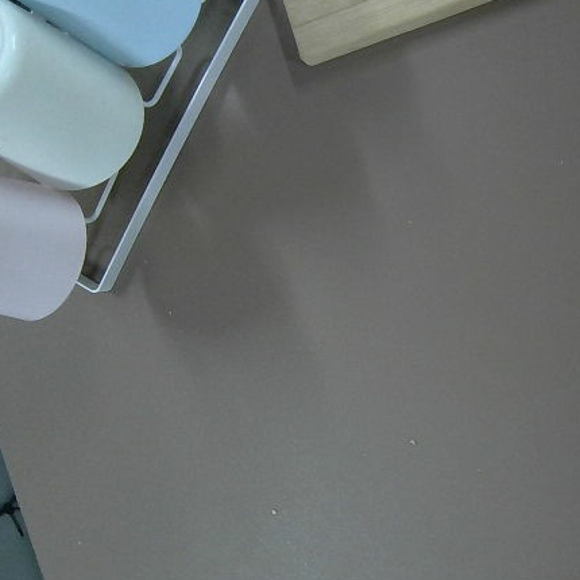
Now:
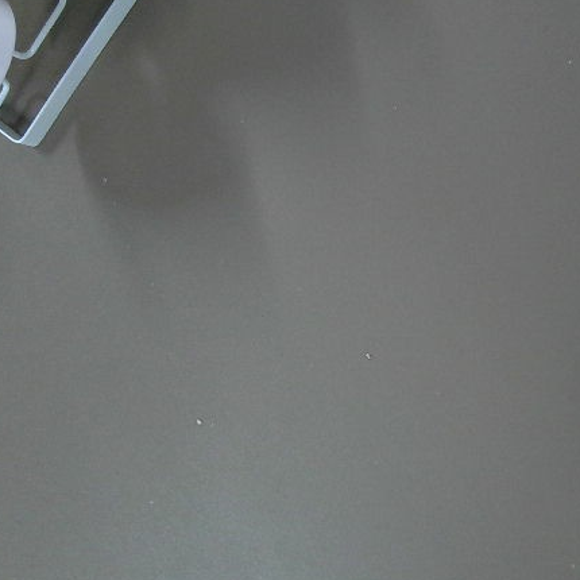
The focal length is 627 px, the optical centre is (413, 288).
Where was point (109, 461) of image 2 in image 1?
[203, 552]
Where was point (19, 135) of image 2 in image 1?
[96, 284]
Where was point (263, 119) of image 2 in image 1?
[296, 245]
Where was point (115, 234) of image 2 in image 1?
[184, 357]
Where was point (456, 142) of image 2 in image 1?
[467, 246]
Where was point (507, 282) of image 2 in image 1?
[529, 365]
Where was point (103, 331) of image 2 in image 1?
[184, 441]
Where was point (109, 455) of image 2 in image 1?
[202, 546]
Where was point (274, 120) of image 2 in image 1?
[306, 245]
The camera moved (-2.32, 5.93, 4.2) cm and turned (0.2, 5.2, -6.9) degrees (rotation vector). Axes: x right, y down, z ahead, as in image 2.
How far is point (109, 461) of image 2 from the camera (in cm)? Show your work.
Match in image 1: (203, 552)
Lens distortion: small
Corrected for the turn = (203, 552) rotated by (-0.2, -5.2, 6.9) degrees = (105, 533)
Parallax in y = 533 - 461 = 72 px
Pixels from centre = 533 - 288 = 245 px
Depth = (focal length * move down - pixels from centre * move ahead) / parallax = (627 * 5.93 - 245 * 4.2) / 72 = (3718.11 - 1029) / 72 = 2689.11 / 72 = 37.3 cm
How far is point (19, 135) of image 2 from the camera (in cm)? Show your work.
Match in image 1: (96, 284)
Lens distortion: small
Corrected for the turn = (96, 284) rotated by (-0.2, -5.2, 6.9) degrees = (24, 242)
Parallax in y = 242 - 135 = 107 px
Pixels from centre = 242 - 288 = -46 px
Depth = (focal length * move down - pixels from centre * move ahead) / parallax = (627 * 5.93 - (-46) * 4.2) / 107 = (3718.11 - (-193.2)) / 107 = 3911.31 / 107 = 36.6 cm
